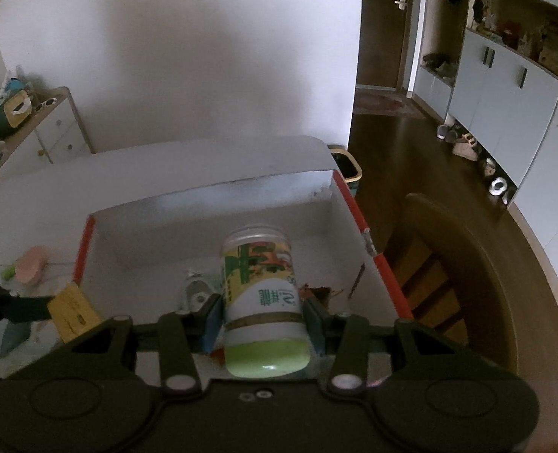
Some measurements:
Q1. Check: the spot at pixel [393, 165] nearer than 390 cm to camera? Write 1 for yes and 0 for no.
A1. 1

Q2. Checking: how far is the spot at pixel [454, 64] from my camera right now (cm)? Digits only.
A2. 184

Q3. in the picture how much farther away the spot at pixel [394, 58] is than the spot at pixel [438, 79]
(Unit: cm) Digits only.
A3. 35

Q4. State how much farther from the camera the spot at pixel [367, 287] is than the spot at pixel [235, 321]. (Unit: cm) Digits only.
A4. 12

